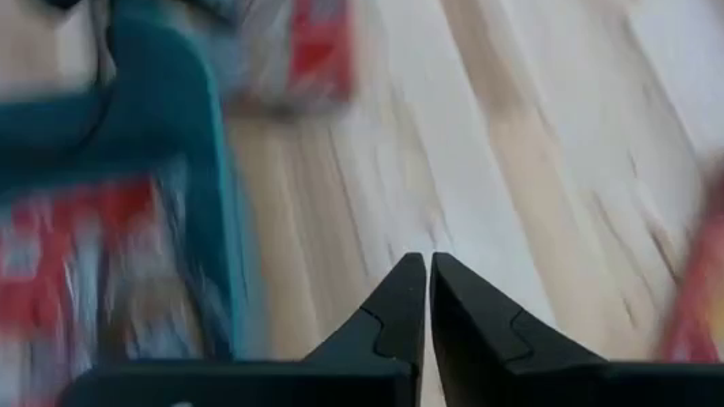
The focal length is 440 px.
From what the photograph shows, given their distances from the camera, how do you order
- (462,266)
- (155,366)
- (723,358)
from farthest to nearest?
(723,358), (462,266), (155,366)

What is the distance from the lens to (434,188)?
0.891 feet

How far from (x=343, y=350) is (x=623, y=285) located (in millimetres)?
249

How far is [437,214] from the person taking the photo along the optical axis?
26.6cm

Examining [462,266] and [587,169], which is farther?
[587,169]

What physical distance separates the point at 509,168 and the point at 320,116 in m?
0.125

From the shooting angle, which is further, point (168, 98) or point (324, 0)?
point (324, 0)

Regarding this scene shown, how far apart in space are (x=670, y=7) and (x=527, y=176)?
0.607 feet

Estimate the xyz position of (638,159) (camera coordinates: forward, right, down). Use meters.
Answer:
(0.277, 0.180, -0.028)

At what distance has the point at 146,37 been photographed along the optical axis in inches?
7.00

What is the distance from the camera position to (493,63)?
11.77 inches

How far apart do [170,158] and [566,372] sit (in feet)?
0.818

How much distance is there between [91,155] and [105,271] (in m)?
0.101

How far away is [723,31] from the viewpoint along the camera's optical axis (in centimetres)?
30.8

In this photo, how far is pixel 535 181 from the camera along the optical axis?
0.895 ft

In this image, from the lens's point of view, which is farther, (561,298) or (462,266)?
(561,298)

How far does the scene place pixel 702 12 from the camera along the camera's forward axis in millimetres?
314

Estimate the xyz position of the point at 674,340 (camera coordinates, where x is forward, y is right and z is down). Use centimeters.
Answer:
(23.6, 17.3, 7.6)

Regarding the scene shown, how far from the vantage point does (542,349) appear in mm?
61

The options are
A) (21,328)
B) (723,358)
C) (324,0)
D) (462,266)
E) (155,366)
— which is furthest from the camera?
(324,0)

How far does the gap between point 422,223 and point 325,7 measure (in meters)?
0.166

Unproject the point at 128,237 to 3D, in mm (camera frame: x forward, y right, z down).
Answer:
(195, -99, 14)

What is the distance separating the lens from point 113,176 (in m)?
0.266
